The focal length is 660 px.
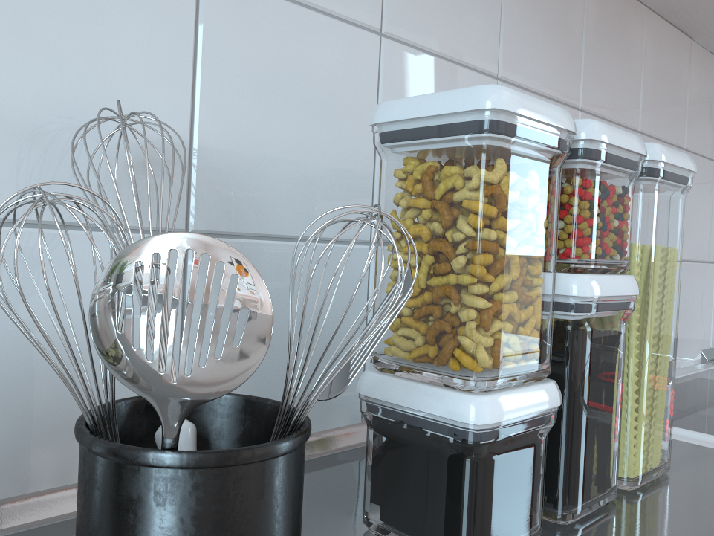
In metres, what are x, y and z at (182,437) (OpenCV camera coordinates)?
(-0.08, 0.08, 0.29)

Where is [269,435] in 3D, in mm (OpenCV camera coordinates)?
(-41, 79, 311)

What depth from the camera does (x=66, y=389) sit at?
1.31 feet

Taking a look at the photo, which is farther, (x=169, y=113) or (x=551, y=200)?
(x=169, y=113)

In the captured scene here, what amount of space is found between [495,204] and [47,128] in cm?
26

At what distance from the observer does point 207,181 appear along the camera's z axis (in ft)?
1.52

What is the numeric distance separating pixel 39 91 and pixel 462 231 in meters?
0.26

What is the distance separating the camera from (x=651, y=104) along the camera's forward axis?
101cm

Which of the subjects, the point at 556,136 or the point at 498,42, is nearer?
the point at 556,136

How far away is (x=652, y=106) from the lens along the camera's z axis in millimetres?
1013

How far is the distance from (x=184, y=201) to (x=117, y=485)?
0.25 meters

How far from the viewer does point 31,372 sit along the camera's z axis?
38 cm

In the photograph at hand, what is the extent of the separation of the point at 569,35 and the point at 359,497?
0.63 metres

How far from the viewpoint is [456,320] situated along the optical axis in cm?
36

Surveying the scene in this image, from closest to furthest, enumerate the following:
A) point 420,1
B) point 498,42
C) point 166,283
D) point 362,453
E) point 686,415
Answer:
1. point 166,283
2. point 362,453
3. point 420,1
4. point 498,42
5. point 686,415

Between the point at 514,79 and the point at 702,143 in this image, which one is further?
the point at 702,143

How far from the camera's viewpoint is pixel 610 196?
0.45 meters

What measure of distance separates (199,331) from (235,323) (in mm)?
11

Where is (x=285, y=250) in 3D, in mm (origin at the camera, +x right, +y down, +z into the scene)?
(-56, -14, 518)

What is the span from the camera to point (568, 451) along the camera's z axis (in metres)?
0.43

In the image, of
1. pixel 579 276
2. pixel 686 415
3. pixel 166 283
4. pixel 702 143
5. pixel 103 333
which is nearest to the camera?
pixel 103 333

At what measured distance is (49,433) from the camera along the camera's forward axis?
1.30 feet

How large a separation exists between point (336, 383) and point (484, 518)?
0.46 feet
